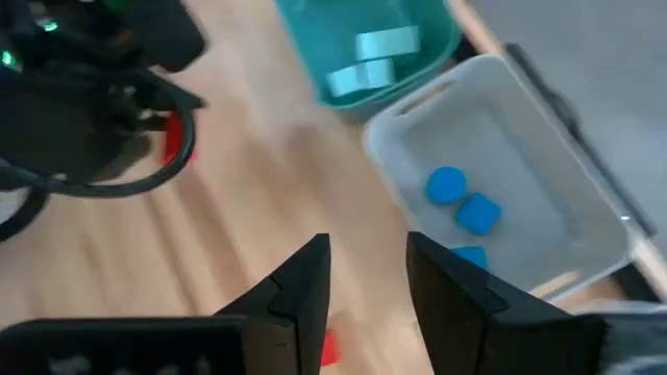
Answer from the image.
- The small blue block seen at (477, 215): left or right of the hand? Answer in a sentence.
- The small blue block seen at (477, 215) is positioned to the gripper's right.
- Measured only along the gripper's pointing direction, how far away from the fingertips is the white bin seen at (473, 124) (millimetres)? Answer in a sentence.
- Measured along the approach axis, the fingertips are short of the white bin seen at (473, 124) by 265 millimetres.
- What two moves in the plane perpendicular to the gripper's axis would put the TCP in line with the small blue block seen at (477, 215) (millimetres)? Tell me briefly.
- You'd move 117 millimetres to the right and 78 millimetres down.
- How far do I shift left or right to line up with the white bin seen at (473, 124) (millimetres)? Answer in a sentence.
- The lateral move that lines the hand up with the white bin seen at (473, 124) is 132 millimetres to the right.
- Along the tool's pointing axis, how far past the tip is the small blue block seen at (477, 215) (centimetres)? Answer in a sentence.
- To be level with the small blue block seen at (477, 215), the gripper must still advance 19.0 centimetres.
